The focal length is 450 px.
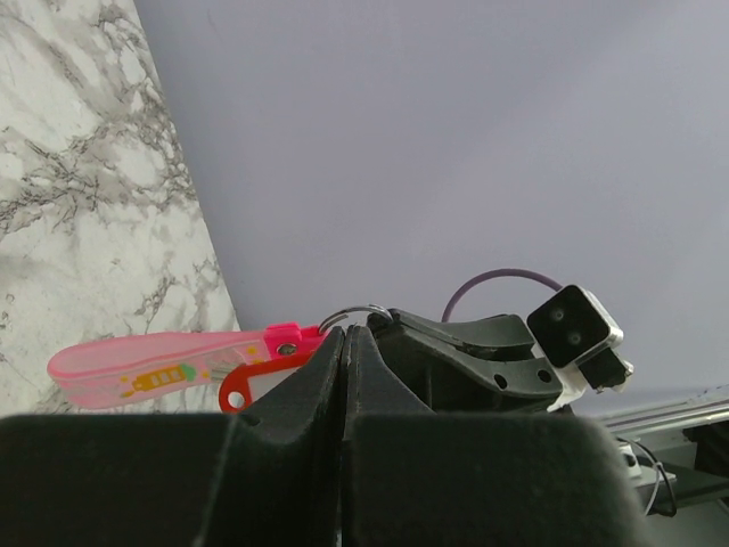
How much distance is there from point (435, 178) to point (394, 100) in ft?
0.41

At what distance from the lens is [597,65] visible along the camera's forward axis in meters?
0.62

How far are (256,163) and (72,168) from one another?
1.030 ft

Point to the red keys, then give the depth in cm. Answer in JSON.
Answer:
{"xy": [253, 380], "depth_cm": 16.7}

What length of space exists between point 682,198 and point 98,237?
795 millimetres

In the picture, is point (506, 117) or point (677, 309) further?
point (677, 309)

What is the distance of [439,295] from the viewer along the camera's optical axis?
0.73m

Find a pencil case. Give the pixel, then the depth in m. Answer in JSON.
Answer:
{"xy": [160, 367], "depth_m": 0.162}

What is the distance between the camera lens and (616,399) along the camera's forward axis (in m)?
0.82

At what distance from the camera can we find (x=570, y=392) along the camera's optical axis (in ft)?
0.87

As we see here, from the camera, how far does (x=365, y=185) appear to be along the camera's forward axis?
2.196ft

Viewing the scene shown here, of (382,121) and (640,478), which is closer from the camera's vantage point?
(382,121)

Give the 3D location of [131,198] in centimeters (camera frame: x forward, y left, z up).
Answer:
(43.8, 23.4, 8.0)

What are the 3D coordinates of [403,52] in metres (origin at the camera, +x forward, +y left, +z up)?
(0.614, -0.048, 0.313)

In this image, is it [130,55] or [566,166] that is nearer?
[130,55]

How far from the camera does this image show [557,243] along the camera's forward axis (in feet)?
2.33

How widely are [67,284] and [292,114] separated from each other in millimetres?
405

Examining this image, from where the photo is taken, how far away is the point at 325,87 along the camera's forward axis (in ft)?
2.04

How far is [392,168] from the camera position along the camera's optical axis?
663 millimetres
